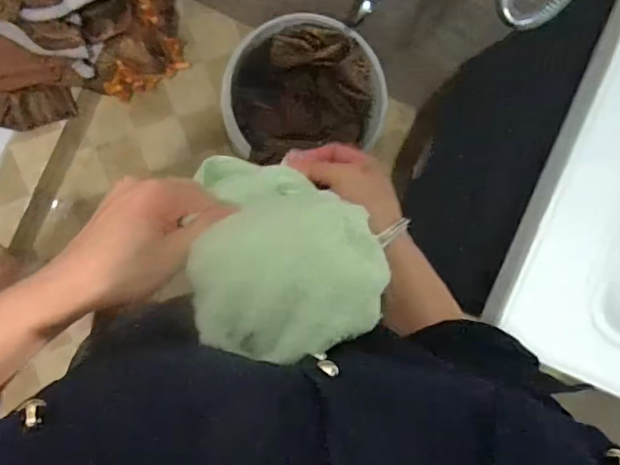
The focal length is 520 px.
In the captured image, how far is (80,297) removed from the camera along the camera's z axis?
0.995ft

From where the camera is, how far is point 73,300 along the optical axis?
0.990 feet

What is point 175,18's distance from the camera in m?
1.244

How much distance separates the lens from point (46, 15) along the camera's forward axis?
867 millimetres

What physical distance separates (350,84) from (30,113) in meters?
0.626

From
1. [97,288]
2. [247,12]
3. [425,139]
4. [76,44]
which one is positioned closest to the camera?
[97,288]

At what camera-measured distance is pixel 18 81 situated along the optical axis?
0.943 meters

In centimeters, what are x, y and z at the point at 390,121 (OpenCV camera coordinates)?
(19.9, -27.5, 132.3)

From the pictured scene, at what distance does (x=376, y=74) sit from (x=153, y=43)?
0.444m

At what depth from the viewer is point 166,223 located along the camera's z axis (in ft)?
1.069

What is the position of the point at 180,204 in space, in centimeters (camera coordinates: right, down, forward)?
(-8.4, -1.8, 33.5)

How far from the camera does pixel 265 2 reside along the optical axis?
1.093 metres

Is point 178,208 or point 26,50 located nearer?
point 178,208

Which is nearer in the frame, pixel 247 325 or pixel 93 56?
pixel 247 325

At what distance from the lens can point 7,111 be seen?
3.171ft

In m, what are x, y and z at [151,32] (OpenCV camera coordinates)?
(-0.317, -0.399, 1.021)

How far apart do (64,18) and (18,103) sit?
208mm

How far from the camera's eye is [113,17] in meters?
0.927

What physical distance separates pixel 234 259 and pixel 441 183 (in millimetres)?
729

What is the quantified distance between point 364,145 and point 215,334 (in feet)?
2.546

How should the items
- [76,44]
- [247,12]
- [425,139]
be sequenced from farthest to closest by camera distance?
[247,12]
[425,139]
[76,44]

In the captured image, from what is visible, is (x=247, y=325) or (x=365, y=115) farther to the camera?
(x=365, y=115)

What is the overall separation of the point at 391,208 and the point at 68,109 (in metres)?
0.859
